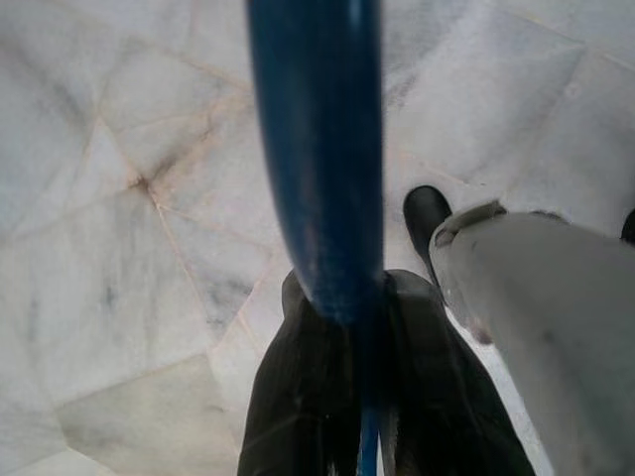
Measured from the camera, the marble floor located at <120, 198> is seventy-three centimetres away.
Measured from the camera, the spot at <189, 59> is sixty-seven centimetres away.
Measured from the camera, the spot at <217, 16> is sixty-five centimetres away.
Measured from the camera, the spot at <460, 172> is sixty-two centimetres away.
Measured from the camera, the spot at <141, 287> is seventy-five centimetres away.
